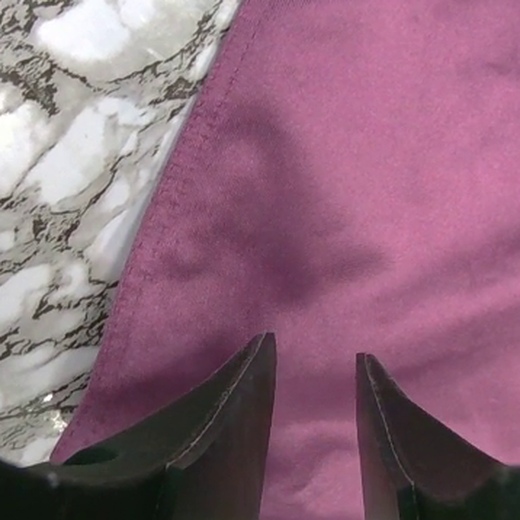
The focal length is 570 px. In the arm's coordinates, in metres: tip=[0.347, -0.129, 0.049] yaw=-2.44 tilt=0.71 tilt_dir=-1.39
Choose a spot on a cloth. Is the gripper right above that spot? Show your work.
Cloth: at (493, 164)
Where the gripper would land: (276, 333)
Offset right in the picture ≈ 0.076 m
Offset up in the picture ≈ 0.048 m
Picture right, in the arm's axes = (cos(yaw), sin(yaw)) = (cos(-2.44), sin(-2.44)) = (-0.764, -0.645)
Picture up, in the arm's axes = (-sin(yaw), cos(yaw)) = (0.645, -0.764)
Move = offset right × picture right + offset up × picture up = 0.076 × (-0.764, -0.645) + 0.048 × (0.645, -0.764) = (-0.027, -0.086) m
New position = tip + move = (0.347, -0.129) + (-0.027, -0.086) = (0.320, -0.215) m
Distance to move = √((-0.027)² + (-0.086)²) = 0.090 m
Lined up (within 0.02 m)? 0.090 ≥ 0.02, so no
